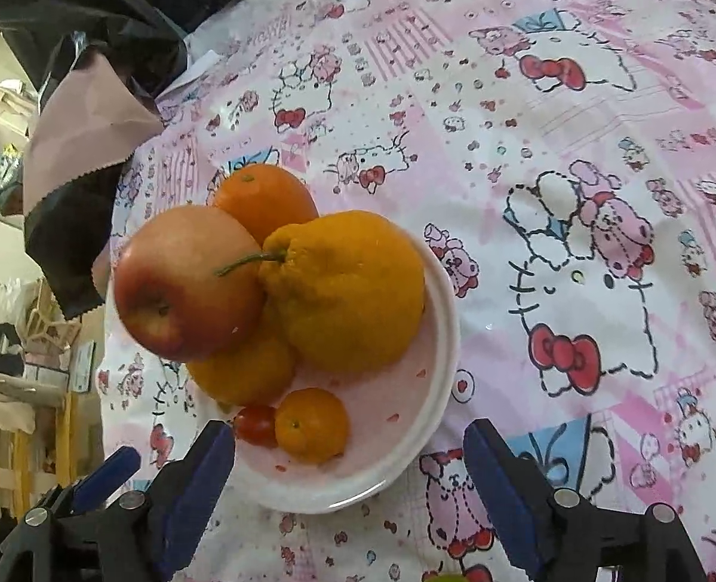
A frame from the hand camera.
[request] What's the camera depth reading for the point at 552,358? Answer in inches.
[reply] 6.8 inches
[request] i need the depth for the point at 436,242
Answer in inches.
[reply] 9.1 inches
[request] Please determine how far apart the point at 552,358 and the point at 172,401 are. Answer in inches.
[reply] 12.0 inches
